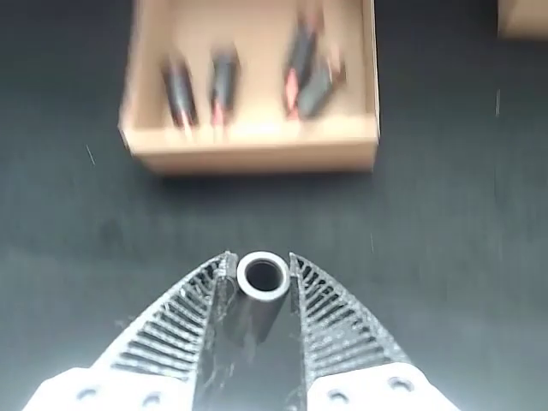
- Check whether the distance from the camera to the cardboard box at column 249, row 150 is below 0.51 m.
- Yep.
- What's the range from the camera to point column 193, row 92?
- Close to 0.291 m.
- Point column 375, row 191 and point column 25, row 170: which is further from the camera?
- That would be point column 25, row 170.
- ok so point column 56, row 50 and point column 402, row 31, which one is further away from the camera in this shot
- Point column 56, row 50 is the farther one.
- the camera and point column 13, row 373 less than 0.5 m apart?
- Yep.
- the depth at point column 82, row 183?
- I'd estimate 0.288 m.
